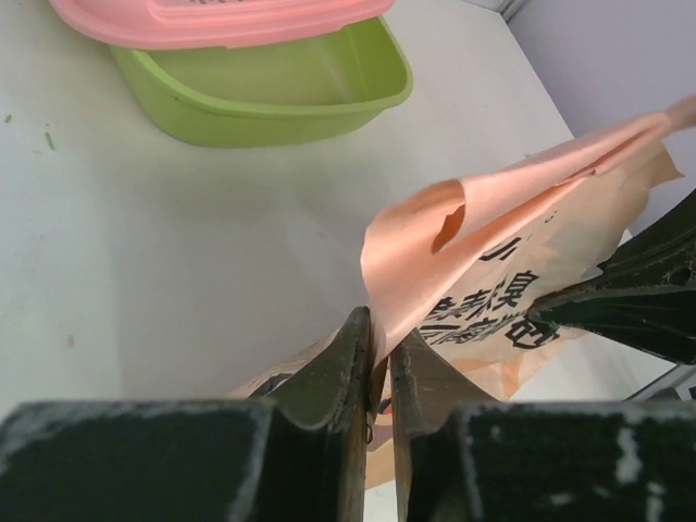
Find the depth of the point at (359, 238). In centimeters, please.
About 45.0 centimeters.
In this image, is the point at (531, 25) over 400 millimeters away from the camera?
yes
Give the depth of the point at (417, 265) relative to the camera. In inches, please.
The camera is 4.3 inches from the point at (417, 265).
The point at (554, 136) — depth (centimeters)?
Close to 75.2 centimeters.
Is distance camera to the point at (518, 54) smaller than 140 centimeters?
yes
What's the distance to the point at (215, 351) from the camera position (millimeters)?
About 339 millimeters.
